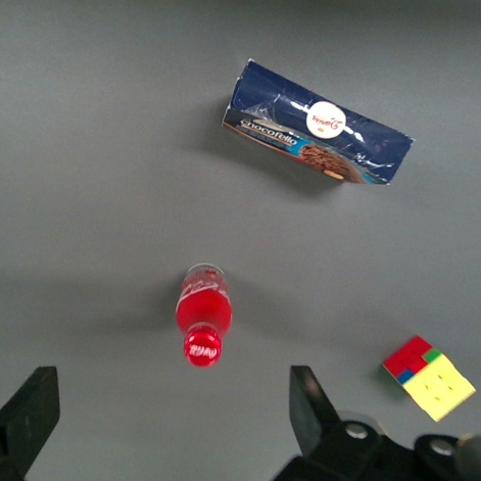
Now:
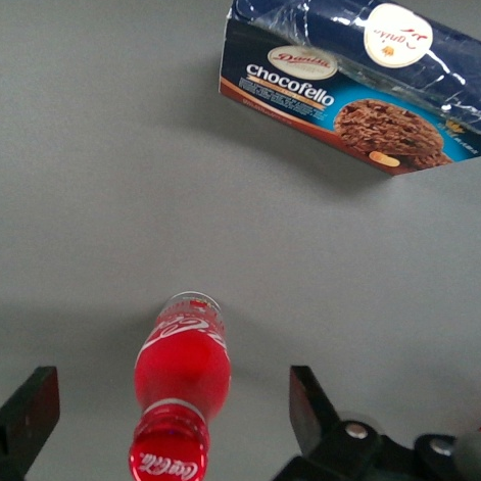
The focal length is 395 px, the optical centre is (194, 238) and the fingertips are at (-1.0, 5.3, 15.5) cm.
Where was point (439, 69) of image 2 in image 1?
[349, 140]
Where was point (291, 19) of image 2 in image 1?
[265, 111]
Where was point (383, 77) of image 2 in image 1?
[319, 141]
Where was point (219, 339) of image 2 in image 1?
[225, 294]
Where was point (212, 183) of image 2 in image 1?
[218, 189]
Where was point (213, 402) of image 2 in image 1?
[223, 327]
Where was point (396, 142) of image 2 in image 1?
[338, 167]
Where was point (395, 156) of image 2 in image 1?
[340, 174]
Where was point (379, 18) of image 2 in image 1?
[315, 110]
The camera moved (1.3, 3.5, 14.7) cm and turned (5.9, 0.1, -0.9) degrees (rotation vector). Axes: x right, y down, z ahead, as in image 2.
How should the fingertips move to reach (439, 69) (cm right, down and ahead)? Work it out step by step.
In image 1: (349, 140)
Lens distortion: small
With the camera's turn undone = (349, 140) rotated by (-5.9, -0.1, 0.9) degrees = (346, 185)
Disparity in y = 185 - 69 = 116 px
Pixels from centre = 185 - 238 = -53 px
Depth = (focal length * move down - pixels from centre * move ahead) / disparity = (395 * 3.5 - (-53) * 14.7) / 116 = (1382.5 - (-779.1)) / 116 = 2161.6 / 116 = 18.6 cm
Right of the camera ~ 11.7 cm
Down from the camera ~ -8.0 cm
From the fingertips = (right, down, depth) - fingertips = (11.7, -8.0, 18.6) - (-1.0, 5.3, 15.5) = (12.7, -13.3, 3.1) cm
Would closing now pinch that exact spot? no
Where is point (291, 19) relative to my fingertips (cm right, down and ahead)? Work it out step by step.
In image 1: (265, 111)
Lens distortion: small
With the camera's turn undone = (265, 111) rotated by (-5.9, -0.1, 0.9) degrees = (264, 156)
Disparity in y = 156 - 19 = 137 px
Pixels from centre = 156 - 238 = -82 px
Depth = (focal length * move down - pixels from centre * move ahead) / disparity = (395 * 3.5 - (-82) * 14.7) / 137 = (1382.5 - (-1205.4)) / 137 = 2587.9 / 137 = 18.9 cm
Right of the camera = (x - centre x) * depth / focal length = (291 - 194) * 18.9 / 395 = 4.6 cm
Down from the camera = (y - centre y) * depth / focal length = (19 - 238) * 18.9 / 395 = -10.5 cm
From the fingertips = (right, down, depth) - fingertips = (4.6, -10.5, 18.9) - (-1.0, 5.3, 15.5) = (5.6, -15.8, 3.4) cm
Would closing now pinch that exact spot? no
